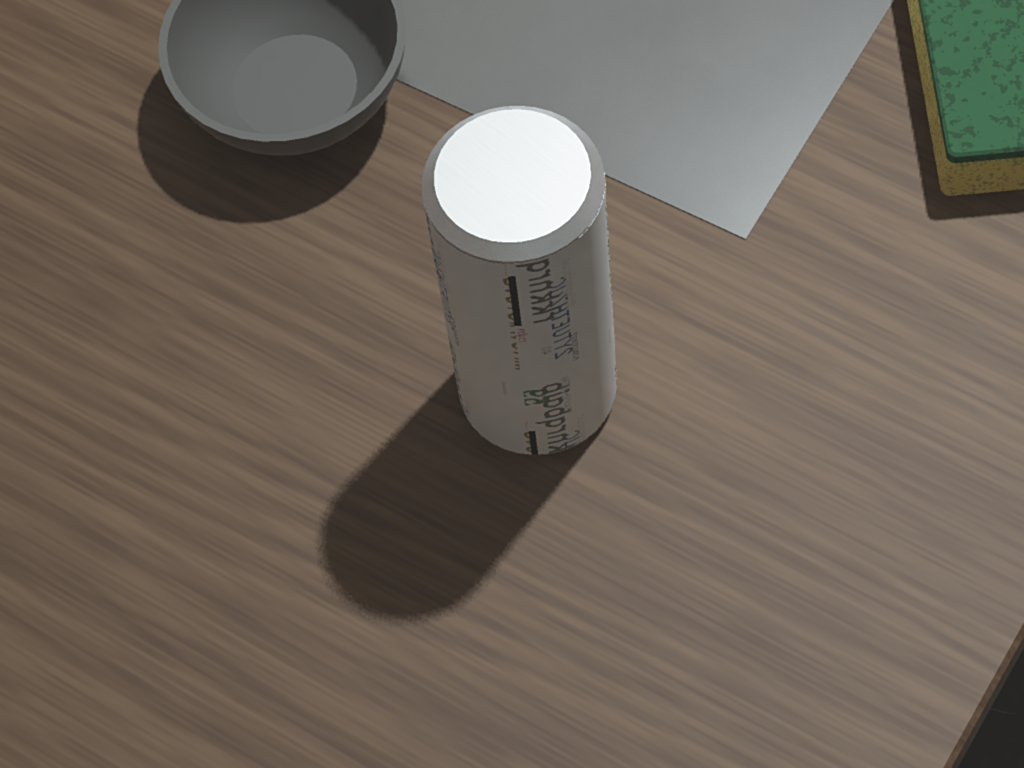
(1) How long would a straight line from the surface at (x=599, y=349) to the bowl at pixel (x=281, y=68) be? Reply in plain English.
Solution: A straight line from the surface at (x=599, y=349) to the bowl at pixel (x=281, y=68) would be 19.2 cm long.
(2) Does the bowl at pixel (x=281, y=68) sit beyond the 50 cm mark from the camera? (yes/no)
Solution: Yes.
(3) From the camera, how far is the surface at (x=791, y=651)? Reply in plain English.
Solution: The surface at (x=791, y=651) sits 75.7 cm from the camera.
